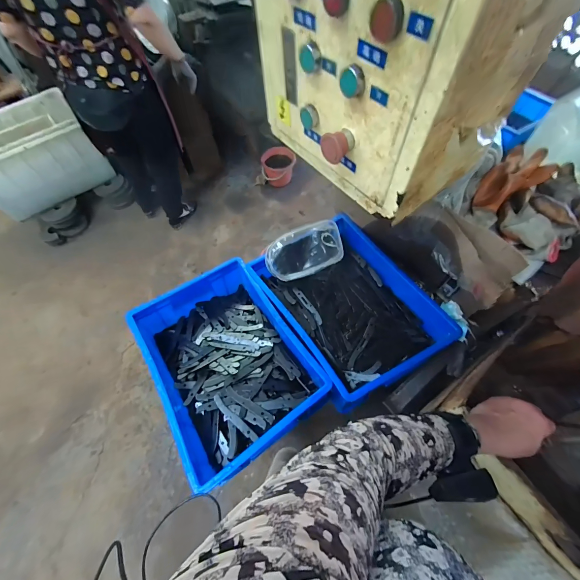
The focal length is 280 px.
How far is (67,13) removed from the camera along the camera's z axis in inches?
35.76

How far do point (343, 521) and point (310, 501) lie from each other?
24 mm

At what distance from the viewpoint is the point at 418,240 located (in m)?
0.623

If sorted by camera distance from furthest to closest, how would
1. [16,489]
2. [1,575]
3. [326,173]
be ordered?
[16,489] > [1,575] > [326,173]

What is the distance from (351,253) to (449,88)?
51.5cm

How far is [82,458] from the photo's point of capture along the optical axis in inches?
45.72

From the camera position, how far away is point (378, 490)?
0.796ft

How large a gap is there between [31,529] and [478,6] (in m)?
1.739

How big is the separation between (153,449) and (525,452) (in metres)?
1.250

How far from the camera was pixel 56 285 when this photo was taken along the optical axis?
157.9 centimetres

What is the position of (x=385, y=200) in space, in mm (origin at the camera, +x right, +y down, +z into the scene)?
(128, -120, 381)

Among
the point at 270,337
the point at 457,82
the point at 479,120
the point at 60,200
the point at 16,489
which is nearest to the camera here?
the point at 457,82

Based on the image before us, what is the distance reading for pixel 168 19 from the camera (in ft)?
4.437

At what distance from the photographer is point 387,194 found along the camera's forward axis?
37.2 cm

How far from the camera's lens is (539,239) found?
48.3 centimetres

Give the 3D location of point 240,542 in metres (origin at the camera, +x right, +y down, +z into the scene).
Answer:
(-0.027, 0.138, 0.156)

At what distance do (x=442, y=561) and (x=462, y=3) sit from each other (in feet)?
1.338

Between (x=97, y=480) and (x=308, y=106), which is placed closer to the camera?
(x=308, y=106)

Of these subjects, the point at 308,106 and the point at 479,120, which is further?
the point at 308,106

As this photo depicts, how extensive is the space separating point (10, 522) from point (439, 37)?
1771mm

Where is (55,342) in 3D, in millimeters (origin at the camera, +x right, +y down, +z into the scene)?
(-1159, 259, 1405)

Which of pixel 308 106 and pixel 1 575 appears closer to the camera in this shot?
pixel 308 106

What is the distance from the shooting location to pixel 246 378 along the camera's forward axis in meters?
0.618
